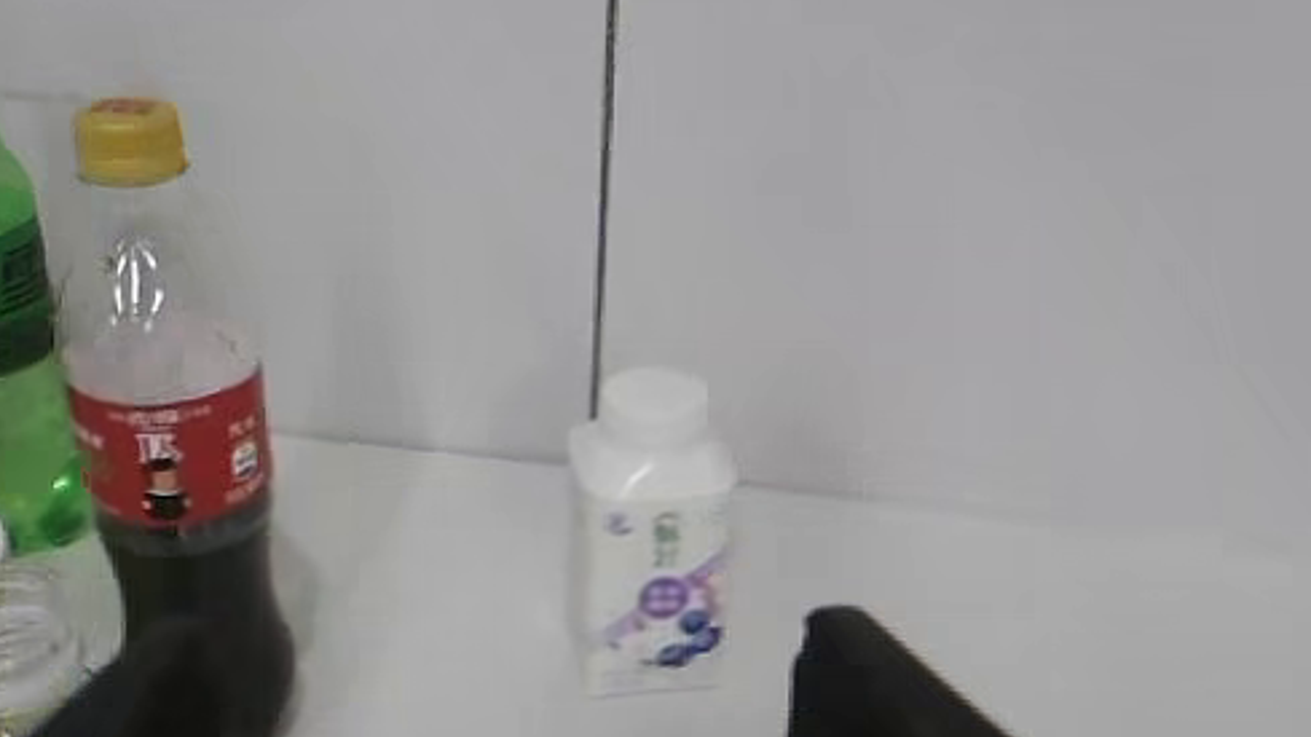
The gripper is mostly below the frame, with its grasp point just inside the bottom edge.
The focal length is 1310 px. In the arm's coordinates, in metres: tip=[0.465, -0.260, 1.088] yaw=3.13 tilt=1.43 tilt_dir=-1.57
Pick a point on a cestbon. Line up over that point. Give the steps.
Cestbon: at (9, 657)
Going straight down, the gripper lands: below the image
Error right in the image ≈ -0.117 m
Error up in the image ≈ 0.140 m
Image right, in the arm's axes = (cos(yaw), sin(yaw)) = (cos(3.13), sin(3.13)) = (-1.000, 0.012)
Image up, in the arm's axes = (-sin(yaw), cos(yaw)) = (-0.012, -1.000)
Move = error right × image right + error up × image up = -0.117 × (-1.000, 0.012) + 0.140 × (-0.012, -1.000) = (0.115, -0.141) m
Target = tip + move = (0.465, -0.260) + (0.115, -0.141) = (0.580, -0.401) m
Distance to move = √(0.115² + (-0.141)²) = 0.182 m
Already lined up (within 0.02 m)? 0.182 ≥ 0.02, so no
